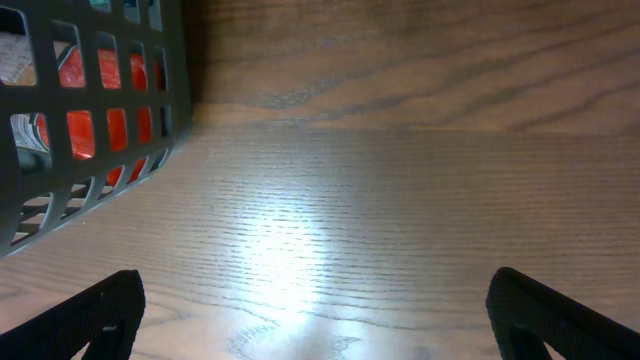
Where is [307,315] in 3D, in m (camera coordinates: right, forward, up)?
(-0.008, 0.285, -0.121)

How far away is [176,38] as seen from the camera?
22.4 cm

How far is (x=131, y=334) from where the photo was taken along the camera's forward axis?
88mm

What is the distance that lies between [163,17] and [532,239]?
293 millimetres

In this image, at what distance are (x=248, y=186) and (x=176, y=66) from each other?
0.103 m

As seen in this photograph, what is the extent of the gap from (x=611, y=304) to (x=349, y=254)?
19.1 cm

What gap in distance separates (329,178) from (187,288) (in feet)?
0.575

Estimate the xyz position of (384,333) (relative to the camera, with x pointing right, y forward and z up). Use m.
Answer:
(0.057, 0.275, -0.132)

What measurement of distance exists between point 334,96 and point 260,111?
0.058 meters

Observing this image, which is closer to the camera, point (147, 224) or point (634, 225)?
point (634, 225)

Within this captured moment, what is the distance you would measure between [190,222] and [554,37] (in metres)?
0.300

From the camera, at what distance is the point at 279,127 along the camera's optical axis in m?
0.248

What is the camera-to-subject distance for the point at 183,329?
12.46 inches

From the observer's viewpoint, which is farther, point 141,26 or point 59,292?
point 59,292

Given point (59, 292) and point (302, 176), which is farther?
point (59, 292)

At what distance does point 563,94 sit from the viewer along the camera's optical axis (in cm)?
20.6

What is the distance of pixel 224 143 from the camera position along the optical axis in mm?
259

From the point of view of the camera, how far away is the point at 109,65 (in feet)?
0.561

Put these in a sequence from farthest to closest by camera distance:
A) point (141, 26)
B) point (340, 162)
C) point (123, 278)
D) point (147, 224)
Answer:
point (147, 224)
point (340, 162)
point (141, 26)
point (123, 278)

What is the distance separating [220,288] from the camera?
29.6 centimetres

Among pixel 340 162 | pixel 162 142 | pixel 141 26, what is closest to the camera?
pixel 141 26

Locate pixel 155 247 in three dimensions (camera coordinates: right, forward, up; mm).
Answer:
(-149, 298, -64)

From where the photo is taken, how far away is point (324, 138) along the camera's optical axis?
243 mm
